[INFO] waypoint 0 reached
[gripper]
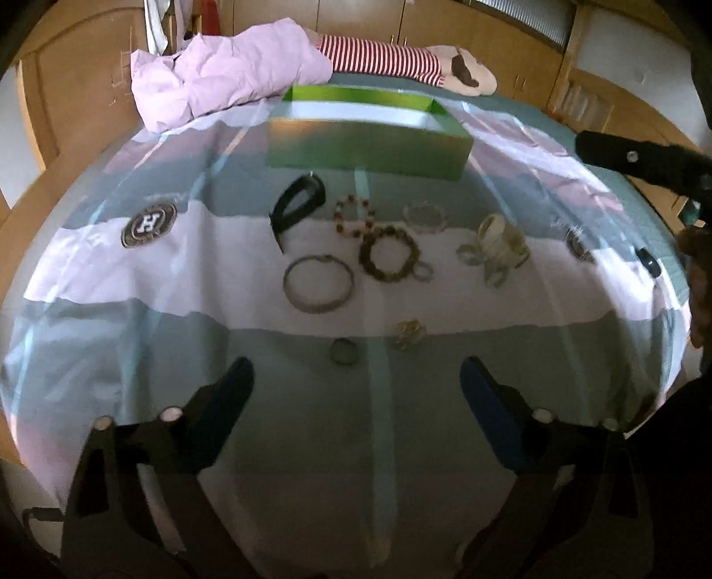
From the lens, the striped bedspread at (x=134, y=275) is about 20.7 cm away.
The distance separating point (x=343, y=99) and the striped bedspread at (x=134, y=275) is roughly 45.0 cm.
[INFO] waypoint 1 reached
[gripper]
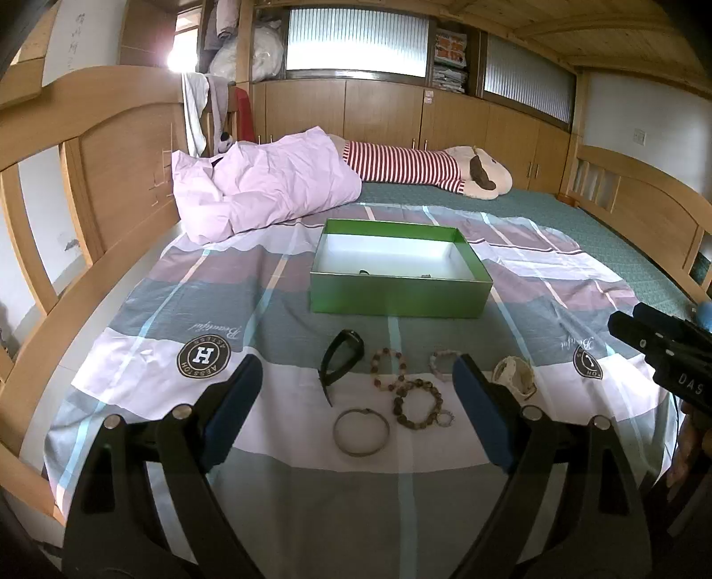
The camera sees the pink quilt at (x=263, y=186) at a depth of 64.5 cm.
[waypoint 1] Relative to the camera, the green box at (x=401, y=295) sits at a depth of 39.4 cm.
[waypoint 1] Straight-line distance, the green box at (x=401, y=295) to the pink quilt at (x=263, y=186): 47.5 cm.
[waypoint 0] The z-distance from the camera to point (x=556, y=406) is 17.7 cm.
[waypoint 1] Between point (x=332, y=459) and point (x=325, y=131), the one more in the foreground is point (x=332, y=459).
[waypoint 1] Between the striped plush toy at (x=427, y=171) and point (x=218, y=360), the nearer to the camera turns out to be point (x=218, y=360).
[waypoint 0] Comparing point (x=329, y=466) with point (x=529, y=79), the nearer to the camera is point (x=329, y=466).
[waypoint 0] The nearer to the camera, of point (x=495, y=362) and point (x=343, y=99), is point (x=495, y=362).
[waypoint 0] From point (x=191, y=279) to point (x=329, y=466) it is 18.9 cm.
